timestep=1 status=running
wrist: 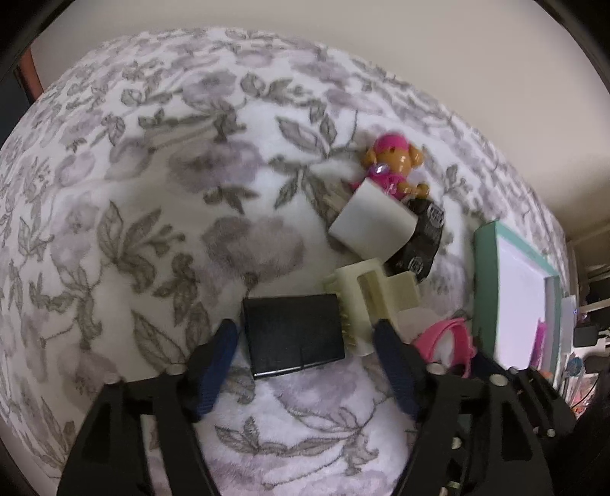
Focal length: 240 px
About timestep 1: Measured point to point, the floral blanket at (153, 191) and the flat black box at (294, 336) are 14.2 cm apart.
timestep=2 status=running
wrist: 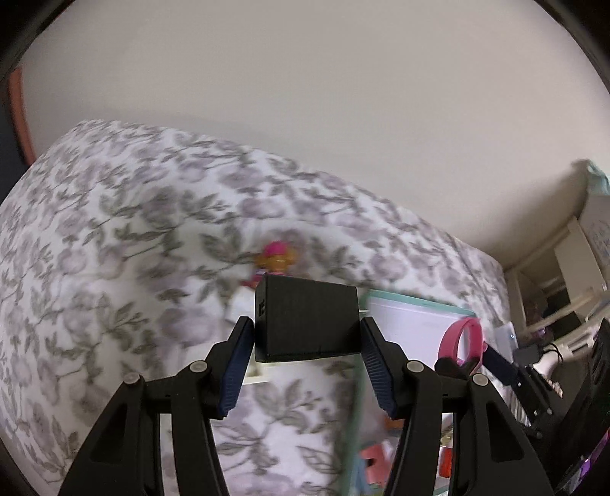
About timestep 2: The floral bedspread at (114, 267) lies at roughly 22.8 cm from the camera.
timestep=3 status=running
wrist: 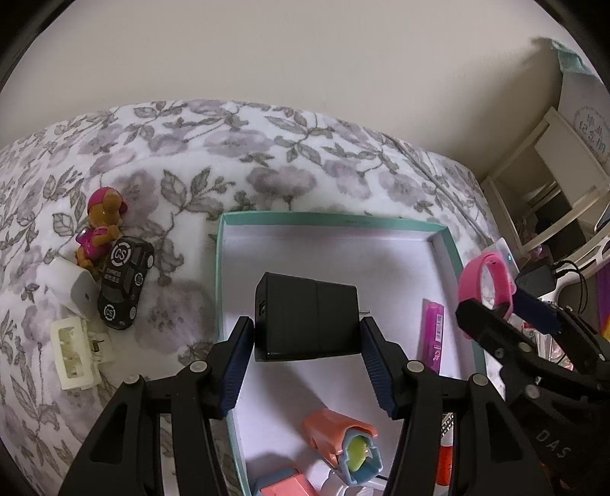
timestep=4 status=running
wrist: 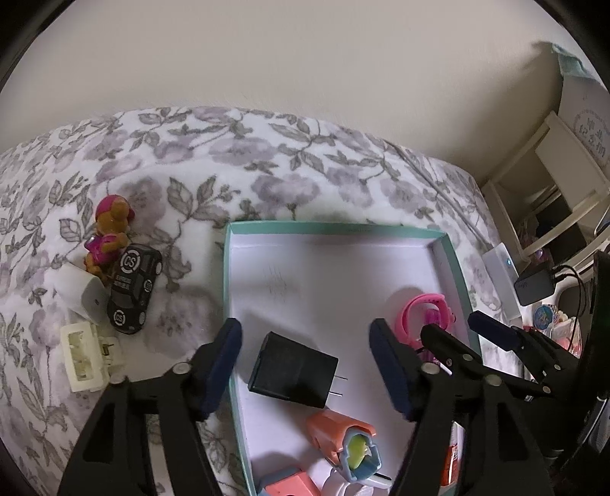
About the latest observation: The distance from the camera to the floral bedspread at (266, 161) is 24.6 cm.
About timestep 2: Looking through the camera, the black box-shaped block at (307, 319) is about 10.5 cm away.
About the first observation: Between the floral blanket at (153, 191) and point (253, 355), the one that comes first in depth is point (253, 355).
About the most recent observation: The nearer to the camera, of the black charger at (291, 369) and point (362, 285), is the black charger at (291, 369).
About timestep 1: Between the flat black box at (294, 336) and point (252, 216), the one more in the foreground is the flat black box at (294, 336).
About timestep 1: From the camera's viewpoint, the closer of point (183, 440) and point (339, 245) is point (183, 440).
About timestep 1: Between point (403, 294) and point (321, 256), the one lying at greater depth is point (321, 256).
